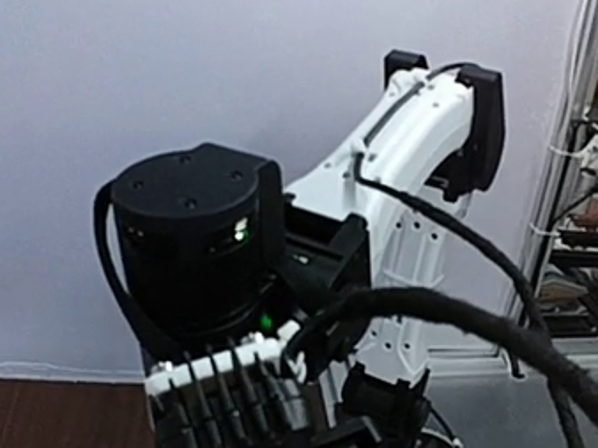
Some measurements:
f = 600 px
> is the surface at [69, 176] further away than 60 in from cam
No
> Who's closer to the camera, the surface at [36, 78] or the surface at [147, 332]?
The surface at [147, 332]
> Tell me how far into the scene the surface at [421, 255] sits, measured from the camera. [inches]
20.1 in
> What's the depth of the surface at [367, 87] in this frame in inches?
26.8 in
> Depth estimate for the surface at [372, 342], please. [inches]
21.6 in
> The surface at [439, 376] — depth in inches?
31.7 in
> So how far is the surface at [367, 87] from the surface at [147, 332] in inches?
20.2 in
